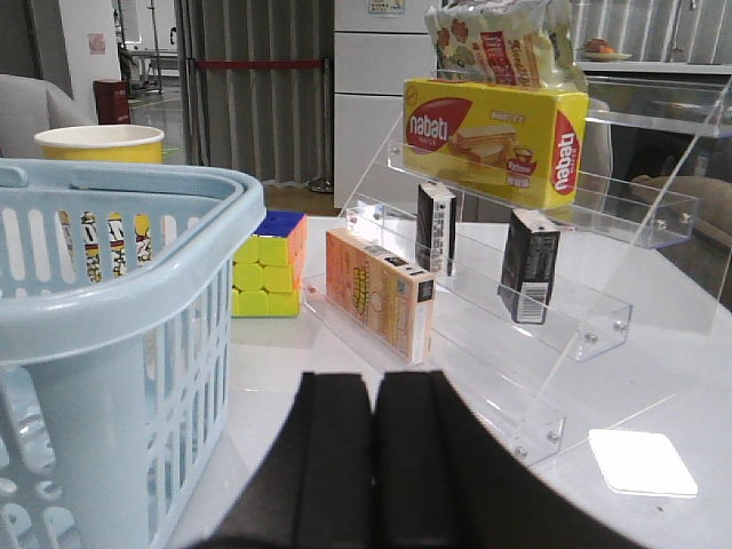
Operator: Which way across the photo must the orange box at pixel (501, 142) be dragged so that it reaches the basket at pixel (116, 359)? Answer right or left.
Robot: left
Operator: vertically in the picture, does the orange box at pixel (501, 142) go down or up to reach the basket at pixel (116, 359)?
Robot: down
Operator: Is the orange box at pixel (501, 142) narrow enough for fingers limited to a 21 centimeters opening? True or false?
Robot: true
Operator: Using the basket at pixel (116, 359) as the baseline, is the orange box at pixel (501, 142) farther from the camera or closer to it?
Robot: farther
